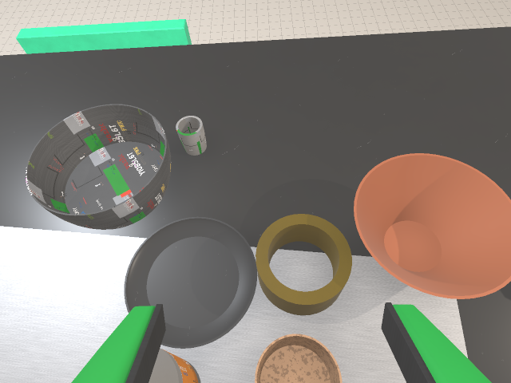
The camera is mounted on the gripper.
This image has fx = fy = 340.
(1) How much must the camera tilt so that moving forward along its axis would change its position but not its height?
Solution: 58°
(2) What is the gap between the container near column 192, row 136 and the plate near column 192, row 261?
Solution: 11.1 centimetres
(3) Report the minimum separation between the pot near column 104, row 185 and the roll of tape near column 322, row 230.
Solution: 14.3 centimetres
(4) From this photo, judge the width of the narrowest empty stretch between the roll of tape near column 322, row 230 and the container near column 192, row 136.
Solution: 17.4 centimetres
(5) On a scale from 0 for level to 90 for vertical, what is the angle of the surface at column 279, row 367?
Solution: 0°
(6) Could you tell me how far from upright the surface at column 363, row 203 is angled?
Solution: 32°
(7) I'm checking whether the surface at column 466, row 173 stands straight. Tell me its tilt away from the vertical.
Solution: 30°
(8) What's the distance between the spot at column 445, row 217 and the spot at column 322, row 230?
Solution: 15.5 centimetres
